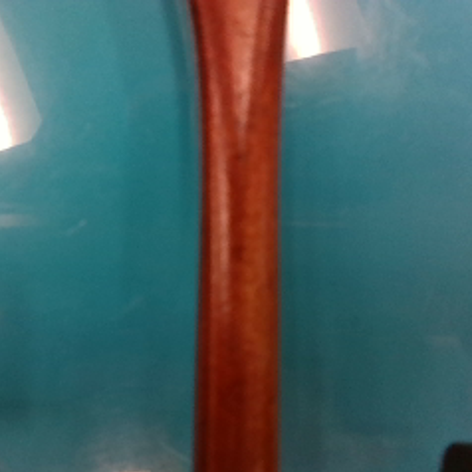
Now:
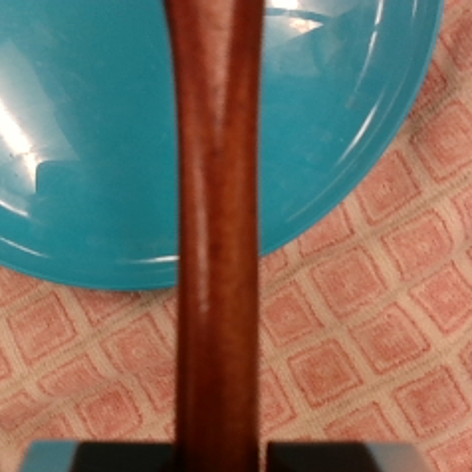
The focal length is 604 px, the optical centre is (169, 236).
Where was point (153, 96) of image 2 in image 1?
[127, 204]
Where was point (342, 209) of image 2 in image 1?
out of view
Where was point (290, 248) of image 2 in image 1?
out of view
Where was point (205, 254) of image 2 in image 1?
moved
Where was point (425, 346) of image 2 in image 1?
out of view
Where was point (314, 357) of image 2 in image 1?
out of view
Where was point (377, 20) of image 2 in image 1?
out of view
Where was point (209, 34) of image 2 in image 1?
moved
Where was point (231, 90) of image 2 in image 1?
moved
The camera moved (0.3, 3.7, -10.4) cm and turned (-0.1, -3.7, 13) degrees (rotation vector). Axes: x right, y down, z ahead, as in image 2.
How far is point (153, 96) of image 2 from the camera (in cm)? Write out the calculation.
In image 1: (127, 204)
Lens distortion: small
Corrected for the turn = (127, 204) rotated by (0.1, 3.7, -13) degrees = (160, 209)
Shift in y = 209 − 96 = 113 px
Pixels from centre = 209 − 236 = -27 px
Depth = (focal length × move down − pixels from centre × move ahead) ÷ shift = (604 × 3.7 − (-27) × (-10.4)) ÷ 113 = (2234.8 − 280.8) ÷ 113 = 1954 ÷ 113 = 17.3 cm
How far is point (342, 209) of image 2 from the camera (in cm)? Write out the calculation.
In image 1: out of view, so can't triangulate
Depth by eye ≈ 18.3 cm
